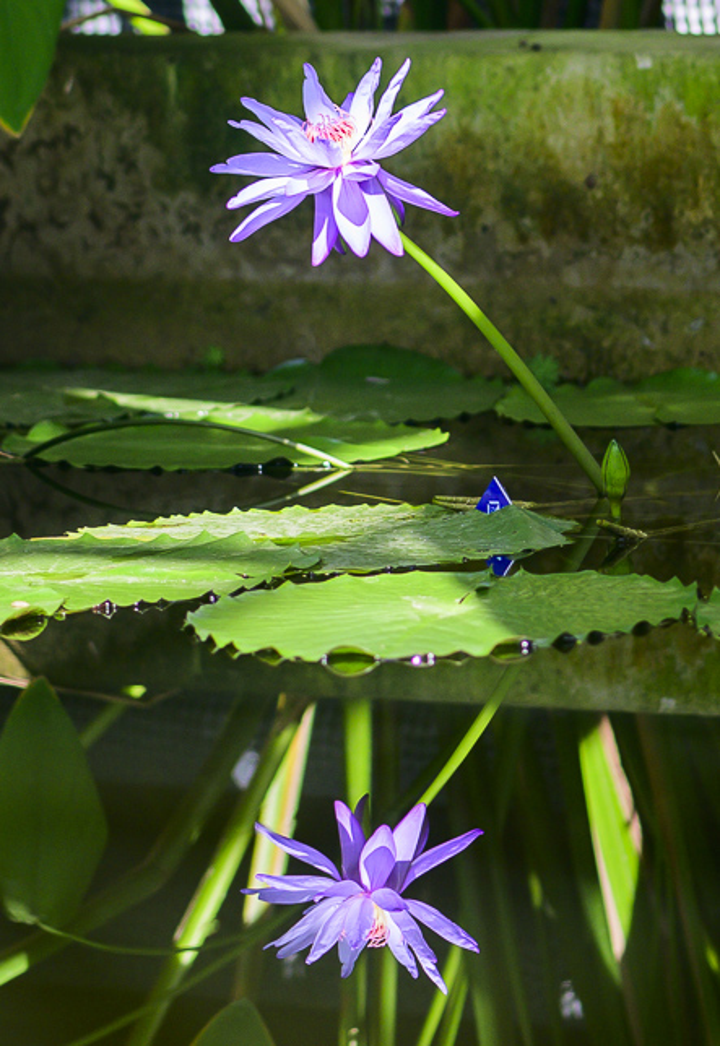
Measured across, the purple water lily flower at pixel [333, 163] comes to 5 in.
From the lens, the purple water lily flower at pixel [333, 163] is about 38 in away.
